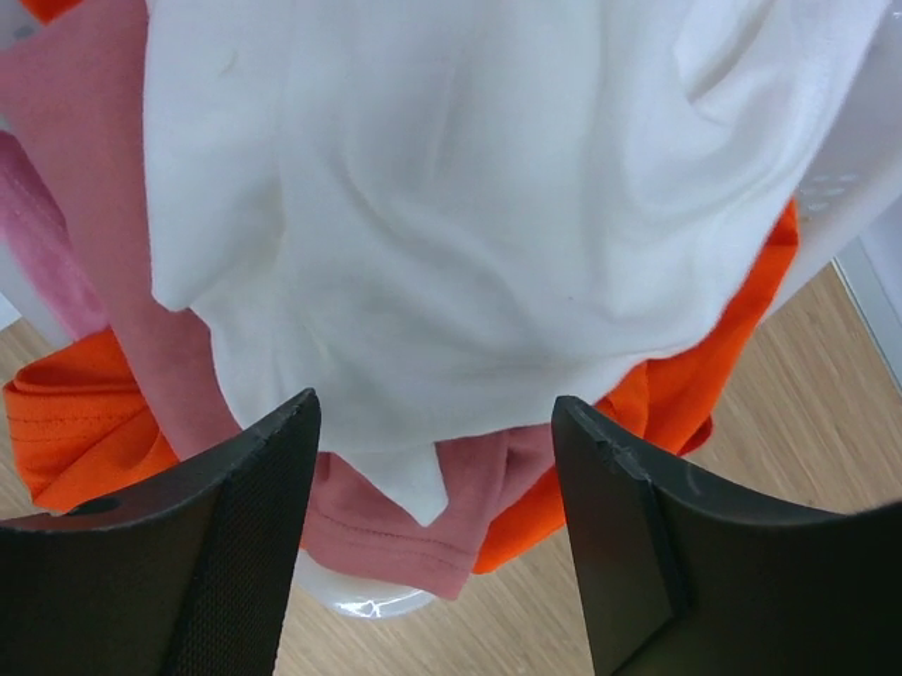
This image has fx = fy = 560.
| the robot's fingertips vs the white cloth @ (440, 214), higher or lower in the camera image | lower |
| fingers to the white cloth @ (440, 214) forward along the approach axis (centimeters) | 3.8 |
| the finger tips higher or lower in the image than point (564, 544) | higher |
